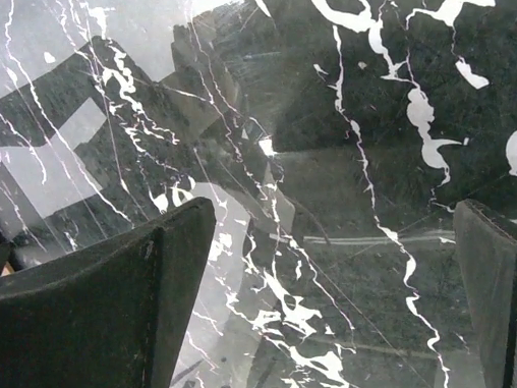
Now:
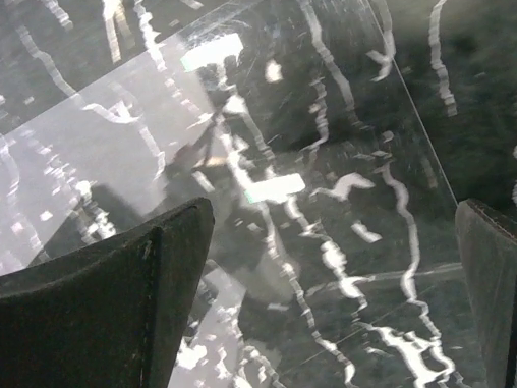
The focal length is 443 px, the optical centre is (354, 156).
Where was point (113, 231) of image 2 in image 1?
[132, 79]
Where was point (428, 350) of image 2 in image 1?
out of view
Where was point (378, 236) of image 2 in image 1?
[486, 80]
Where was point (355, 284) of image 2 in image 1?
[441, 150]
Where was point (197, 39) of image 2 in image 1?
out of view
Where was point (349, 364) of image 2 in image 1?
[411, 258]
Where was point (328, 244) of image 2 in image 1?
[415, 93]
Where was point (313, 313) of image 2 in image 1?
[378, 190]
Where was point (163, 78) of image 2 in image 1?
out of view
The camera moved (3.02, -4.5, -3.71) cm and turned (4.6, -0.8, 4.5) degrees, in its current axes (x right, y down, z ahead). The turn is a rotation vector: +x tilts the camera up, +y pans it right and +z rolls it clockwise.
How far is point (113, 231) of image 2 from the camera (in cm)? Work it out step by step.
Same point in image 1: (132, 79)
Lens distortion: small
Without the rotation = (132, 79) rotated by (-4.6, 0.8, -4.5) degrees = (138, 133)
Disparity in y = 133 - 231 = -98 px
Pixels from centre = 133 - 156 = -23 px
Depth = (focal length * move down - pixels from centre * move ahead) / disparity = (443 * (-4.5) - (-23) * (-3.71)) / (-98) = (-1993.5 - 85.33) / (-98) = -2078.83 / (-98) = 21.2 cm
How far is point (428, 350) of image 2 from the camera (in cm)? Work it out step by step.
Same point in image 1: out of view, so can't triangulate
Estimated depth: about 18.5 cm
